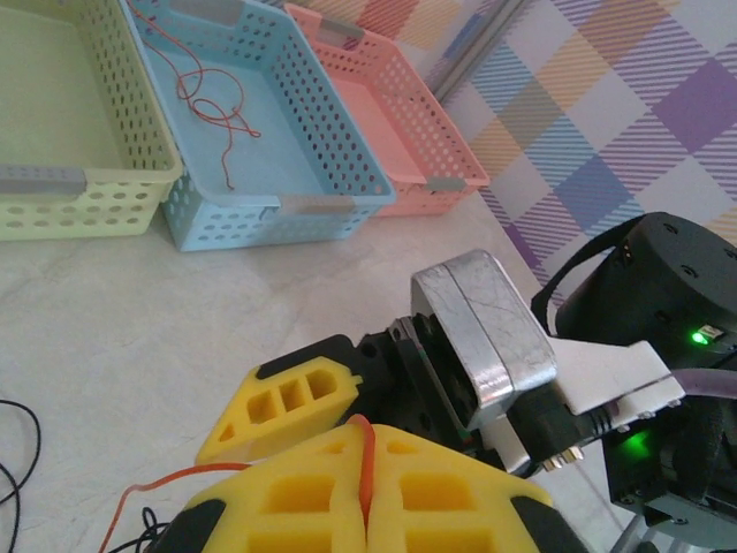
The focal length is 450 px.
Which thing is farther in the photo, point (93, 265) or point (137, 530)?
point (93, 265)

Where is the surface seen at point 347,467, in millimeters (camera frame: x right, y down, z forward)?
(-2, 30, 73)

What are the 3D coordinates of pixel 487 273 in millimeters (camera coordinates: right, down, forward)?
(35, -1, 125)

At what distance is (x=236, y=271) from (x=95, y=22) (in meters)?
0.270

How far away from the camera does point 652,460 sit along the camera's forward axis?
7.83 inches

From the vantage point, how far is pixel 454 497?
0.072 m

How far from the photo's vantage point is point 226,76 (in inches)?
21.21

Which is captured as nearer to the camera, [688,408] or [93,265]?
[688,408]

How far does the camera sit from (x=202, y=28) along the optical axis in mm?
499

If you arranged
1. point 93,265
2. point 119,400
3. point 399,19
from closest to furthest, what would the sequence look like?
point 119,400 → point 93,265 → point 399,19

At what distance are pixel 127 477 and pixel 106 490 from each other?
1.2 cm

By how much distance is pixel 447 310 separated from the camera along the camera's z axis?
0.400ft

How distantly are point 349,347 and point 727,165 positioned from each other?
0.655m

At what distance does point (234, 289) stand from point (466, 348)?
30.5cm

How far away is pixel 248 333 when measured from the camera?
373 mm

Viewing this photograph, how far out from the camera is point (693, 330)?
6.14 inches

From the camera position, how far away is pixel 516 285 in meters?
0.662
